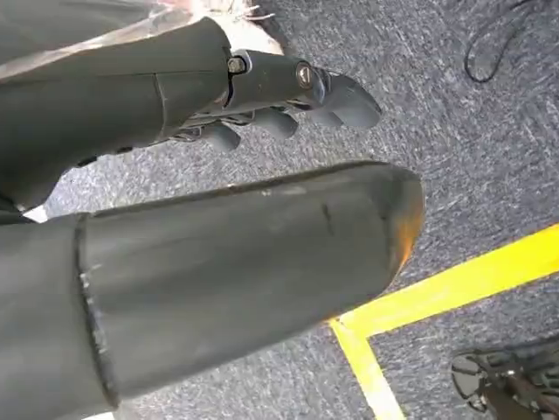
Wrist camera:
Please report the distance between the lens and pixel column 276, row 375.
Approximately 86 cm.

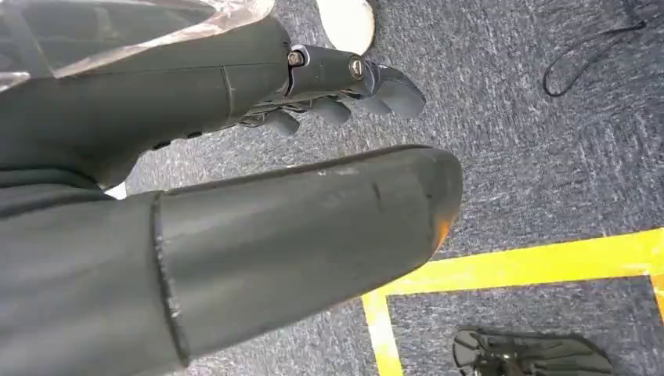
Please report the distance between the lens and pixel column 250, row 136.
Approximately 92 cm.

